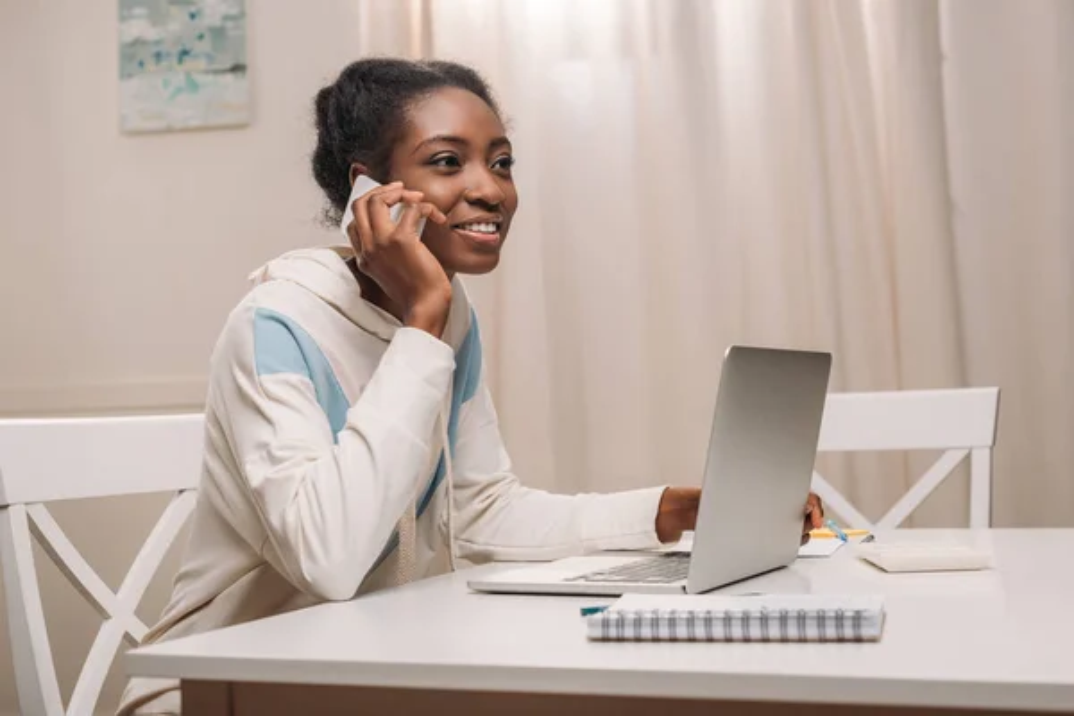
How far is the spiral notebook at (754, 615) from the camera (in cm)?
77.4
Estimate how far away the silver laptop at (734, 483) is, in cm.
106.8
